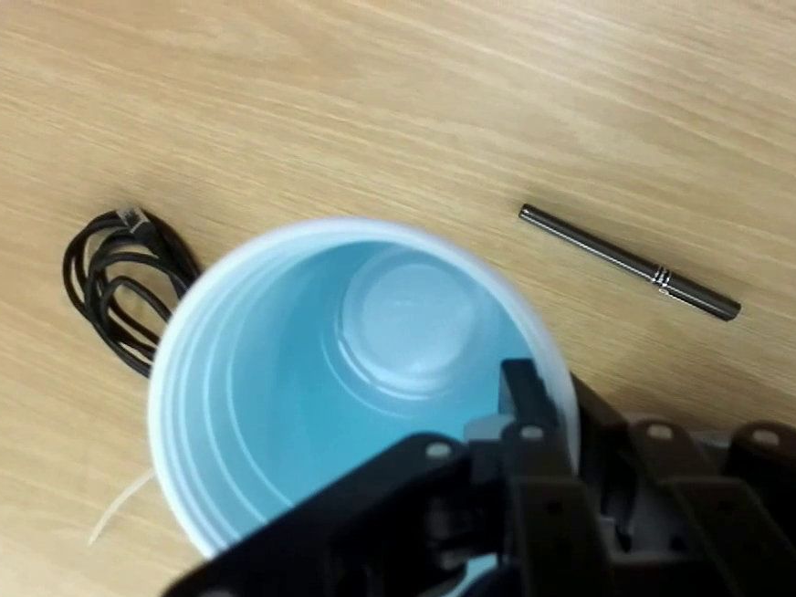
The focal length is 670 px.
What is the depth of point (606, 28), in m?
0.356
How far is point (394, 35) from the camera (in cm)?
37.9
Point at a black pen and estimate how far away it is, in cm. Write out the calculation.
Location: (630, 261)
Opposite edges: (521, 210), (737, 315)
Size in pixels = √((737 - 521)² + (315 - 210)²) = 240 px
True size ≈ 13.6 cm
Distance from the camera = focal length · true size / size in pixels = 670 · 13.6 / 240 = 38.0 cm
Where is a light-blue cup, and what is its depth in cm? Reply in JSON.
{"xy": [265, 383], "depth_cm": 20.7}
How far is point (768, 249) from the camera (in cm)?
37.3
